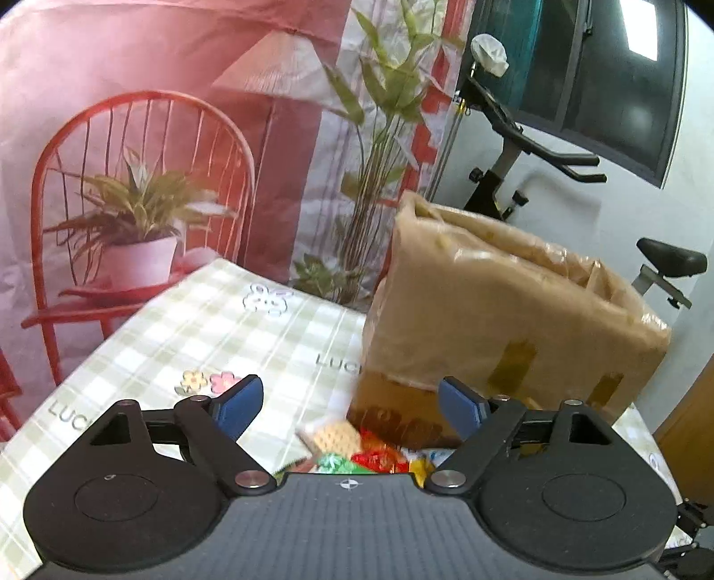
Please give distance of the spot at <222, 142> from the spot at <258, 132>. (in centimeters) Digits only. -> 6.6
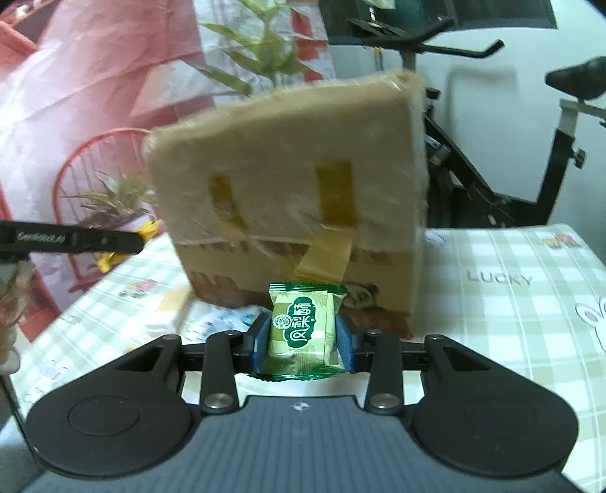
Please give distance of the spot at <215, 181> from the spot at <477, 100>. (in centimeters) Digits only. -> 111.1
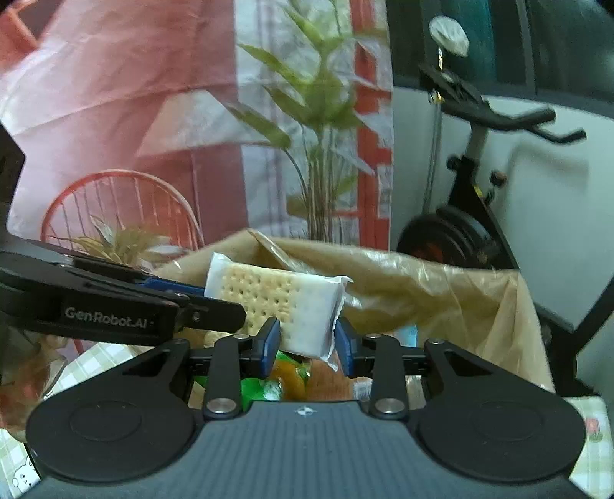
Please give distance of the spot at <401, 82> from the spot at <298, 179>. (in centimeters) Digits only. -> 79.9
